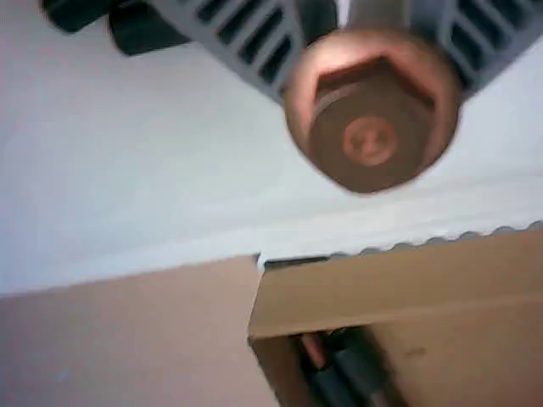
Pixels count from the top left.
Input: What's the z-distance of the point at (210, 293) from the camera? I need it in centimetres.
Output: about 27.9 cm
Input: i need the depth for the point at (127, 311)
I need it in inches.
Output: about 11.2 in
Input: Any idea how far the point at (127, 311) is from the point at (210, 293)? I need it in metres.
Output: about 0.064 m
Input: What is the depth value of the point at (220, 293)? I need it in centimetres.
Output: about 27.9 cm
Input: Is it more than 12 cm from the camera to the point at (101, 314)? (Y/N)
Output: Y
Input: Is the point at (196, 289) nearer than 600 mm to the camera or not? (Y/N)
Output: Y
